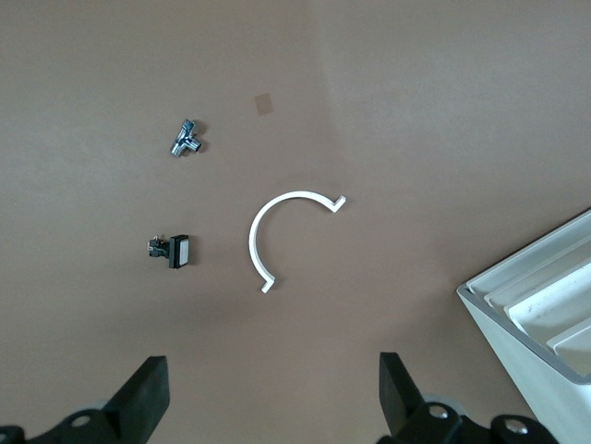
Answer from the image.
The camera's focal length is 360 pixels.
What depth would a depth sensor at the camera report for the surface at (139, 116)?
55.6 centimetres.
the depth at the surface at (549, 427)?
55.6 centimetres.
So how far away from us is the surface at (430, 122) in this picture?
54.8 centimetres.
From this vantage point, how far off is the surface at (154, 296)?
59.9 centimetres.
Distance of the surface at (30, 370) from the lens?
62.4 centimetres.
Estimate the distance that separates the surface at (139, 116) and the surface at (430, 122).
45.1 centimetres.
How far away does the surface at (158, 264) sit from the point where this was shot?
59.1 centimetres.
